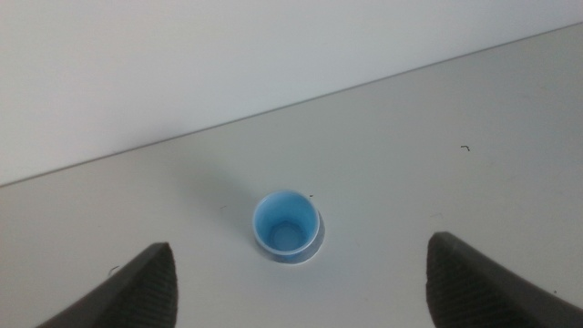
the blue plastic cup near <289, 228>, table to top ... 0.08 meters
